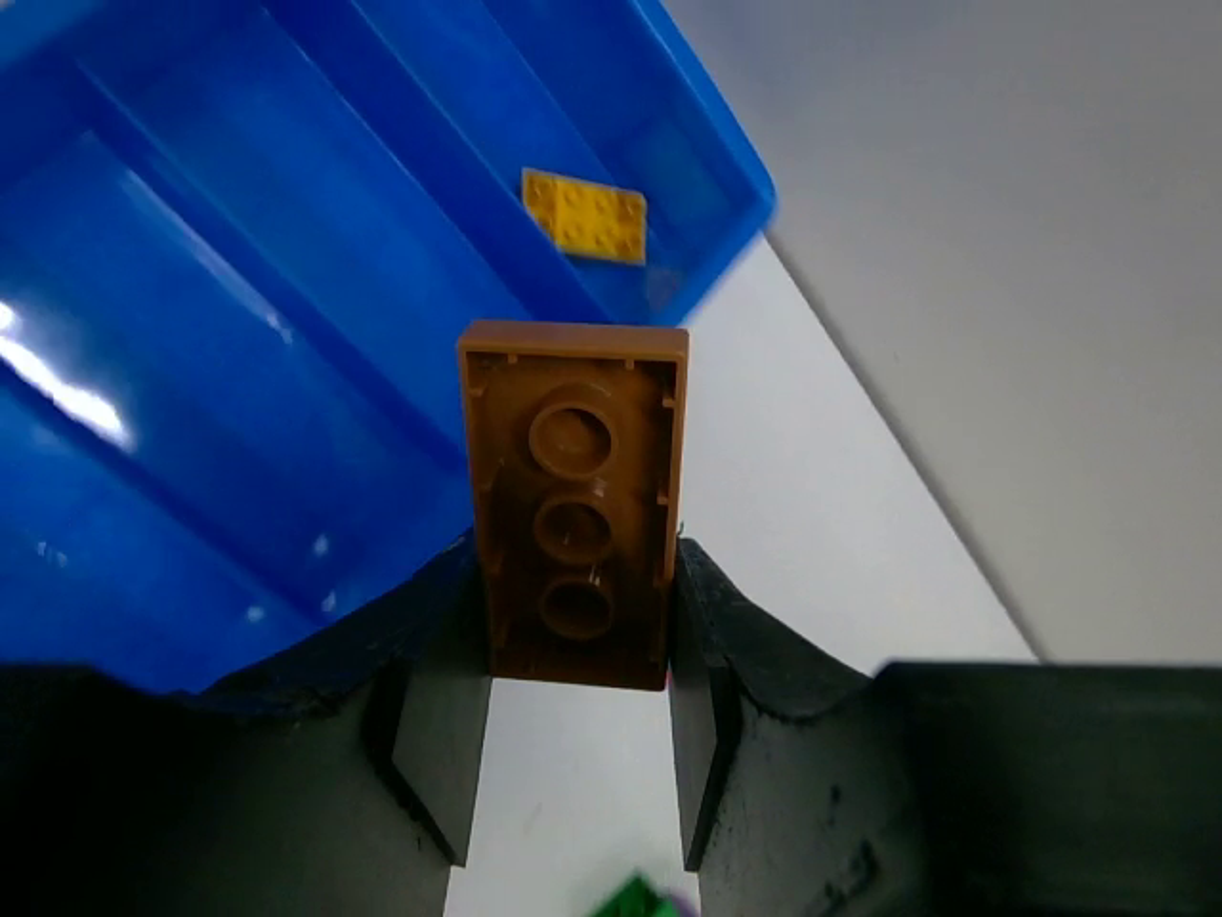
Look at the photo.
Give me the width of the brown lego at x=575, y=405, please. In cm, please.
around 3.1 cm

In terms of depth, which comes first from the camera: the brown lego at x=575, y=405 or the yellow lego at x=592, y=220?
the brown lego

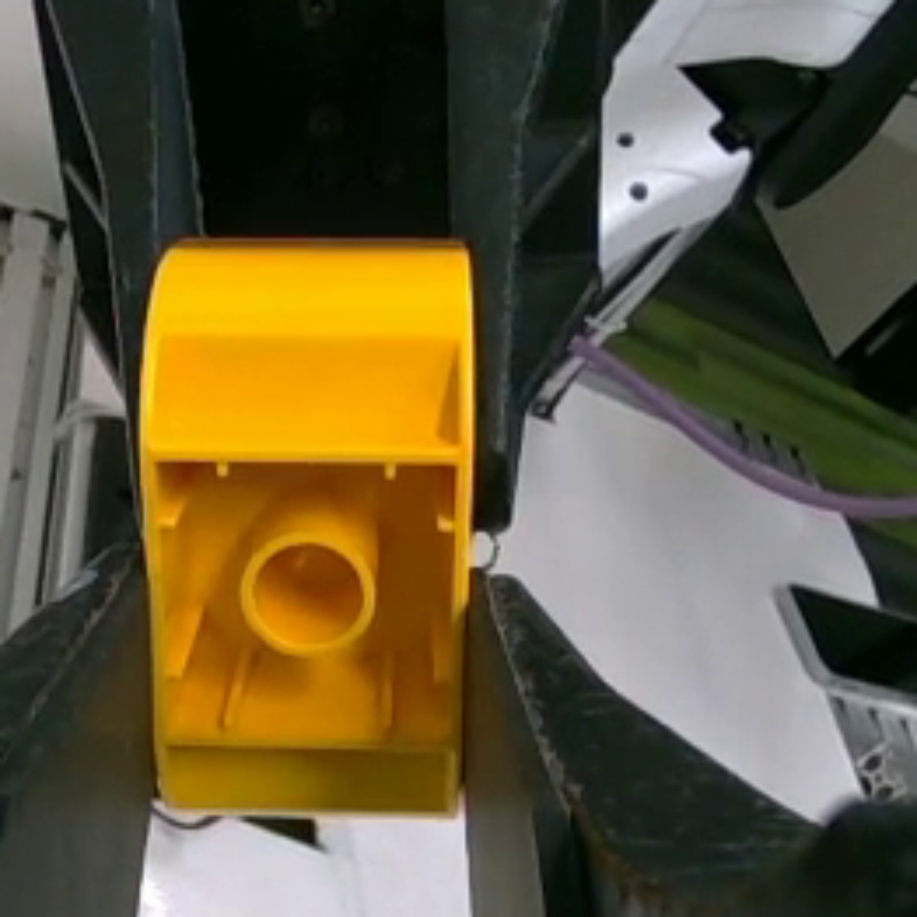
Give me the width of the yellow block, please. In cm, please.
around 3.1 cm

